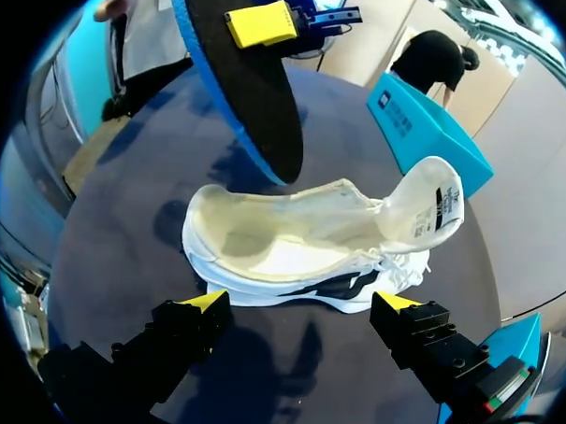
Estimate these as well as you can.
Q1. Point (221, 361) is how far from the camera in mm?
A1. 151 millimetres

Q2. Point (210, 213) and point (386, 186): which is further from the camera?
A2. Point (386, 186)

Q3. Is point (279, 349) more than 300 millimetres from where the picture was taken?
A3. No

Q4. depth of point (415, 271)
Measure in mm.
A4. 191 millimetres

